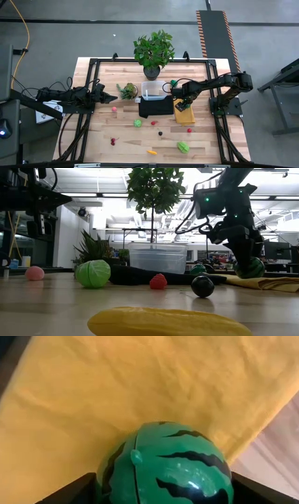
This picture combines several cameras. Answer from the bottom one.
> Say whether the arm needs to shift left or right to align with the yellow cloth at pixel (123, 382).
left
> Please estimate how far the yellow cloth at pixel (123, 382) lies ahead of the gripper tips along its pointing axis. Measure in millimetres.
16
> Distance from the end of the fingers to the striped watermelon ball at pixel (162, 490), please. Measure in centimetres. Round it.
3
